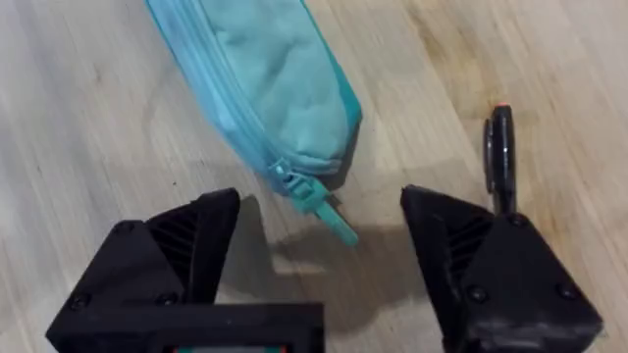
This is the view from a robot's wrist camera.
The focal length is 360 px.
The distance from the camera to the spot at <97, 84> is 0.249 m.
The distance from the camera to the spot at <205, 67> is 0.154 m.
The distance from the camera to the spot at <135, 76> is 0.248 m.
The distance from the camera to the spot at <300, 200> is 0.177 m.
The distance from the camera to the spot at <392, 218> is 0.229 m.
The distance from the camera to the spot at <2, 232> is 0.247 m.
